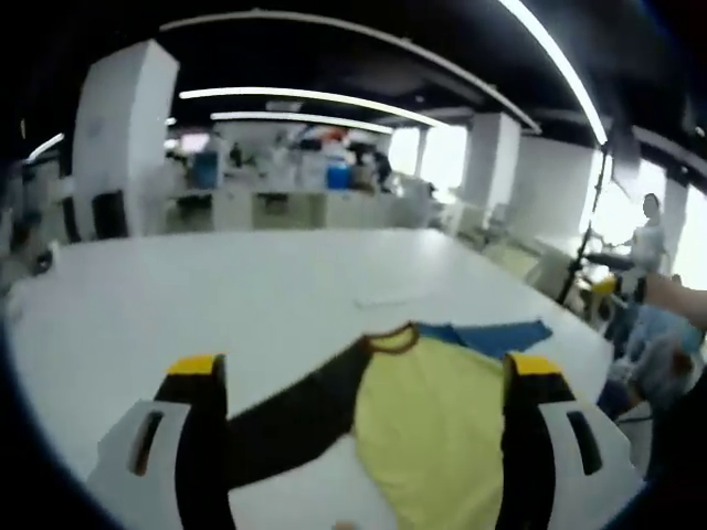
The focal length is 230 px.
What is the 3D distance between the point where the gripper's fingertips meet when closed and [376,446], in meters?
0.247

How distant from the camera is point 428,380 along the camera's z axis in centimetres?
37.9

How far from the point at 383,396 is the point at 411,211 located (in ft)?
7.792

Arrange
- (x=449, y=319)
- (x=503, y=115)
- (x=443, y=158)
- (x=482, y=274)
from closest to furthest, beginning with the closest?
(x=449, y=319), (x=482, y=274), (x=503, y=115), (x=443, y=158)

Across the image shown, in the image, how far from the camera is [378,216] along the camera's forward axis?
2.660m

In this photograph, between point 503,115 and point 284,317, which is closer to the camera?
point 284,317

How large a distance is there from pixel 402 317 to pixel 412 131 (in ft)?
25.667

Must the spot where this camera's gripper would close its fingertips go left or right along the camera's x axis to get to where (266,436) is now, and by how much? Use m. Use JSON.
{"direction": "left", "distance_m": 0.131}

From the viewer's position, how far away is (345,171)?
243.3 centimetres

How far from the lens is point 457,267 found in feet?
2.938

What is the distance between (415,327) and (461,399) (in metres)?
0.209

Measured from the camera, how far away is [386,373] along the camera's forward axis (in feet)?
1.270

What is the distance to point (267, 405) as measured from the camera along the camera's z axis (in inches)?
11.35

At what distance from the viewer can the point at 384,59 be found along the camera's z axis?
2.662m

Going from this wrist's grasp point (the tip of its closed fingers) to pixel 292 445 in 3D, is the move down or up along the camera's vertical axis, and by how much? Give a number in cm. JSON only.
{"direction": "down", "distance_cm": 20.4}

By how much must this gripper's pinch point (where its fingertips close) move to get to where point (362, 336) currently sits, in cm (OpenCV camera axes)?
(0.3, 11.0, 34.7)

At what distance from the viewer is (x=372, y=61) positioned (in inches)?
109.54

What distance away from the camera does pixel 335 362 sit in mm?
399

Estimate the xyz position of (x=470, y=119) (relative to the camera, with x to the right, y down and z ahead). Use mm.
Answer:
(2659, -3443, 4661)

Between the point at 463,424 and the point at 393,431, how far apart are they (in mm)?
118

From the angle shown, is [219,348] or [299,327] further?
[299,327]

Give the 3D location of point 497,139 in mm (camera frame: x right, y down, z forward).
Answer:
(2515, -2219, 3457)

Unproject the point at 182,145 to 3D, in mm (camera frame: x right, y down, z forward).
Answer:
(-3649, -2302, 3309)

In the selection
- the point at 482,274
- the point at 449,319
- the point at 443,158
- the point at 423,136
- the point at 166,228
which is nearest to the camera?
the point at 449,319

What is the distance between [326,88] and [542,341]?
556.5 cm

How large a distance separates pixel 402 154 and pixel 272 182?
20.606 feet

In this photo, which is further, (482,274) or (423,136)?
(423,136)
